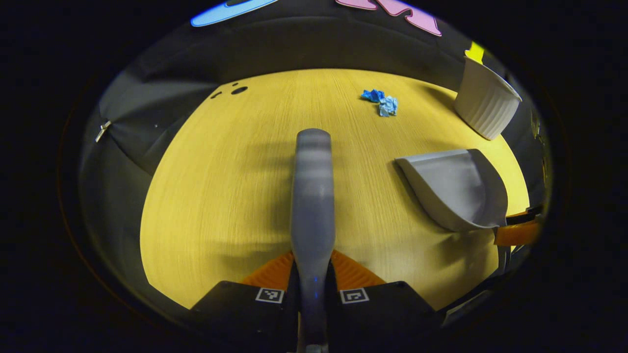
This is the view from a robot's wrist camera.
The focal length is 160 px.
Please tell me the depth of pixel (x=210, y=81) as seen from the camera.
367 millimeters

Please tell me the depth of pixel (x=205, y=196) as seen from the camera.
186 millimeters

Please tell me the depth of pixel (x=385, y=107) as seen from the camera.
251 millimeters

Please tell me the depth of pixel (x=336, y=224) as seen from the camera.
162 millimeters

Please tell me the depth of pixel (x=342, y=278) as seen from the camera.
85 millimeters

Please tell me the depth of pixel (x=361, y=86) as seen from the camera.
330 millimeters

